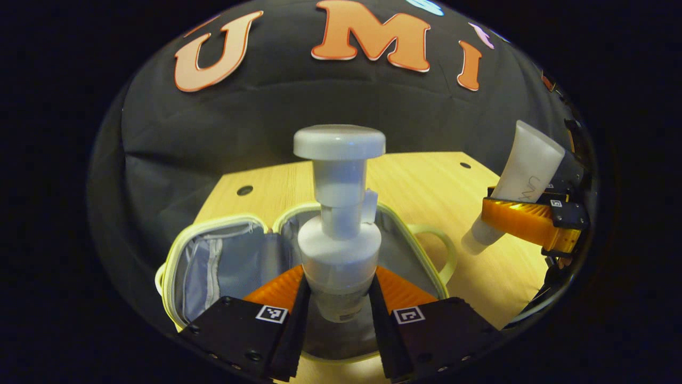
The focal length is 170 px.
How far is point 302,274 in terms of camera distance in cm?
11.9

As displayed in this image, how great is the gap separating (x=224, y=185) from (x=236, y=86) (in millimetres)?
407

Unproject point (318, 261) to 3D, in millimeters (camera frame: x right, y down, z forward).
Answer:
(-12, 40, 85)

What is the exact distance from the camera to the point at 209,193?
0.566 metres

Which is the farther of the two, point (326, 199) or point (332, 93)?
point (332, 93)

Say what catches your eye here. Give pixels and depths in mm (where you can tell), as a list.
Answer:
- white pump bottle (339, 213): 81 mm
- small suitcase (224, 262): 260 mm
- white tube (525, 170)

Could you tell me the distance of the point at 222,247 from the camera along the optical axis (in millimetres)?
286

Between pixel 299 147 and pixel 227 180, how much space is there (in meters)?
0.655

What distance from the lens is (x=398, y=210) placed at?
43.0 cm

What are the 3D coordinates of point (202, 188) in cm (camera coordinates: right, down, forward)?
(-57.7, -3.2, 53.9)

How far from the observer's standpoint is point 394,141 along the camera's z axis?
601 millimetres

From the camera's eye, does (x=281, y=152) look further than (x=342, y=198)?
Yes

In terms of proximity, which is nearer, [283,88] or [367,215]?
[367,215]

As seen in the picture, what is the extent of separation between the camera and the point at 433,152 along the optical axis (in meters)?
0.694

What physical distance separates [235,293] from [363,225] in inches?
11.31

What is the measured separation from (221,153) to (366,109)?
52.2 cm

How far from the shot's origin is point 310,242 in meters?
0.090

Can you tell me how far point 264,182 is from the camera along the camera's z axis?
0.549 meters
